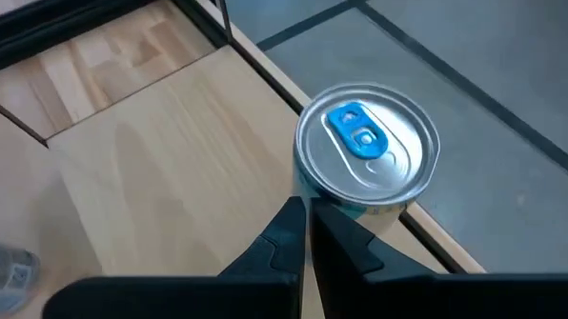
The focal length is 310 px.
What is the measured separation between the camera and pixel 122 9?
16.73 inches

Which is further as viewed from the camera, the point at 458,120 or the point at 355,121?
the point at 458,120

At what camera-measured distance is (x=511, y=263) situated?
1.055m

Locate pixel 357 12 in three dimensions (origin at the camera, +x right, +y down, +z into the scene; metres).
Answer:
(0.410, -0.813, 1.714)

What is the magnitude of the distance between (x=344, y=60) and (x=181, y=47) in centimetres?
127.2

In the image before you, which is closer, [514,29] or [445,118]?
[445,118]

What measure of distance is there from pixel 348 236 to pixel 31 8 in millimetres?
539

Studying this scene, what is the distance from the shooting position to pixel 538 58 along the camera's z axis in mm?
1521

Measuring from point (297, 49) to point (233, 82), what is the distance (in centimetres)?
137.3

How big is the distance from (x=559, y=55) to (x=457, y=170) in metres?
0.917

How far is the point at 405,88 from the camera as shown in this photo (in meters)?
1.449

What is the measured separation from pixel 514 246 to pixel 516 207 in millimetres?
157

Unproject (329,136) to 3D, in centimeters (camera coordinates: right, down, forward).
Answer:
(1.6, -0.8, 11.0)

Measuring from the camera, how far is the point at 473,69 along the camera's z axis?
1.498 m

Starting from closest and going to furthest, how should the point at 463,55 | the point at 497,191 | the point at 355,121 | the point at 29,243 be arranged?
the point at 355,121 → the point at 29,243 → the point at 497,191 → the point at 463,55

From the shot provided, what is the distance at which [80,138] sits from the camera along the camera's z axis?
0.276 m

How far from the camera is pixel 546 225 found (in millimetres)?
1116

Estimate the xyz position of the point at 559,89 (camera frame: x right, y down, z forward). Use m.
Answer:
(1.273, -0.320, 1.420)

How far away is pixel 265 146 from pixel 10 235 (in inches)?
9.85

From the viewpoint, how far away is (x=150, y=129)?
0.917 feet

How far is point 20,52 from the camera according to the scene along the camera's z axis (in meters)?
0.387

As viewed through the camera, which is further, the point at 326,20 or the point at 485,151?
the point at 326,20

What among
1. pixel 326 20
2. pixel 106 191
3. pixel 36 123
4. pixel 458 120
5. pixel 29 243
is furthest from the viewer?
pixel 326 20
